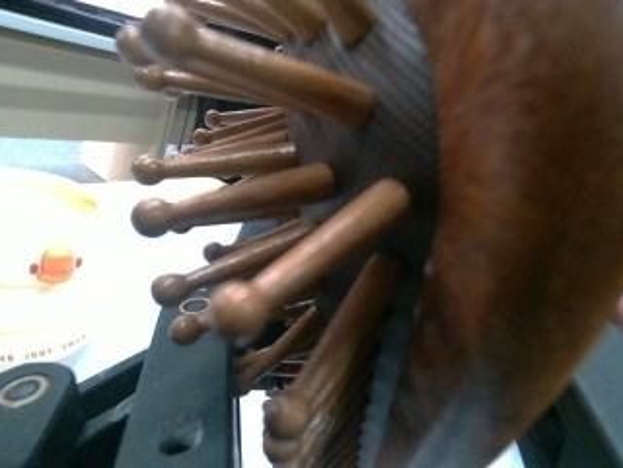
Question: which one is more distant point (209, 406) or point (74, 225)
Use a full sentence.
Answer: Between point (209, 406) and point (74, 225), the more distant from the lens is point (74, 225).

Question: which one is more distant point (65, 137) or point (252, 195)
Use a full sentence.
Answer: Between point (65, 137) and point (252, 195), the more distant from the lens is point (65, 137).

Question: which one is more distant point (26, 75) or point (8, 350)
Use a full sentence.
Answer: Between point (26, 75) and point (8, 350), the more distant from the lens is point (26, 75).

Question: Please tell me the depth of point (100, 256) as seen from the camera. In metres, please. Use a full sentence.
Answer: Measured from the camera, point (100, 256) is 0.254 meters away.

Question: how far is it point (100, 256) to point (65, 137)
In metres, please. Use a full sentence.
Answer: The distance of point (100, 256) from point (65, 137) is about 1.557 meters.

